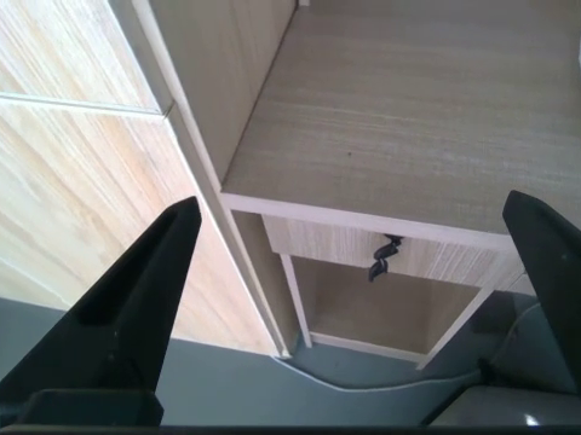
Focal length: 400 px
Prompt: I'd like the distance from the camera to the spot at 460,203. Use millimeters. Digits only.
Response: 327

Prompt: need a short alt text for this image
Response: Black gripper fingers framing a light wood desk unit with a drawer and an open shelf below.

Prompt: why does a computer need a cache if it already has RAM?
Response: Cache is much faster than RAM, so keeping frequently used data there stops the CPU from waiting as often.

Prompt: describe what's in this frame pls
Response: A wrist camera view with two black gripper fingers in front of light wood-grain furniture, with a flat top, a drawer front with a dark twisted piece on it, an open compartment below, and a pale cable on the grey floor.

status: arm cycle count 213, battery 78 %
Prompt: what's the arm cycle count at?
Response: 213 cycles

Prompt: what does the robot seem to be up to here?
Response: It looks like the gripper is approaching a wooden desk or cabinet unit, possibly to open the drawer with the dark hardware on it.

